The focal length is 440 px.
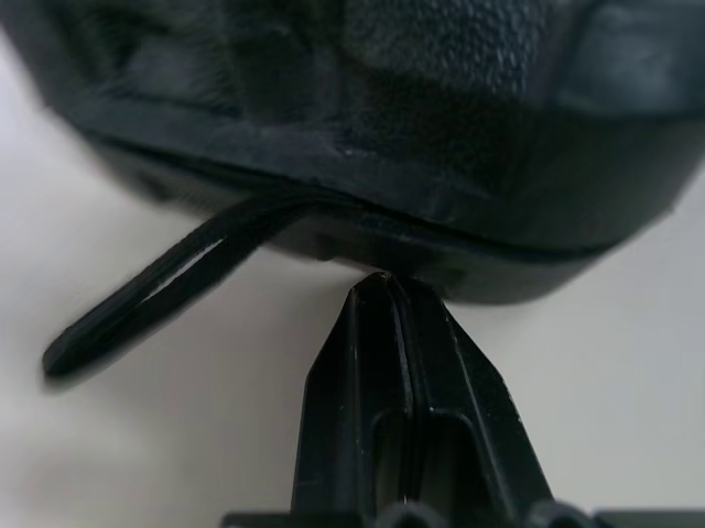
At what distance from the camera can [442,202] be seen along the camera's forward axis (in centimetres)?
6.2

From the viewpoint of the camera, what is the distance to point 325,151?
0.062 meters

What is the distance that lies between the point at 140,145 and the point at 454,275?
0.190 ft

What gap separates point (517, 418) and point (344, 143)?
0.152ft

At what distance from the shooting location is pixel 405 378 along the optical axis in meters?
0.062

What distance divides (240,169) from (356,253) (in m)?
0.029

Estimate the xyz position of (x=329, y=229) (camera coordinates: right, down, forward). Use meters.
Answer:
(-0.004, -0.006, 0.073)

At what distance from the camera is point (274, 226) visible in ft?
0.218

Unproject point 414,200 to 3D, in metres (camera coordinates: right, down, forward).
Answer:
(0.009, -0.010, 0.063)

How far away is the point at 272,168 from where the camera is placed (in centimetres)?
6.3

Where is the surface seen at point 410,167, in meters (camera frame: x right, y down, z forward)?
(0.008, -0.014, 0.061)

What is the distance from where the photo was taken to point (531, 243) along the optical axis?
6.7 centimetres

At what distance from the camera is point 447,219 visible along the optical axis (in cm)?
6.4

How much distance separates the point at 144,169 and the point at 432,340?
0.175 ft

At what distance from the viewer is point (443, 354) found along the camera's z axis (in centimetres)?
6.6

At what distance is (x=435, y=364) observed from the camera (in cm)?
6.4

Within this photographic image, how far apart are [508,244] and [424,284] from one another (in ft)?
0.058

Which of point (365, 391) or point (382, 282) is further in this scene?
point (382, 282)
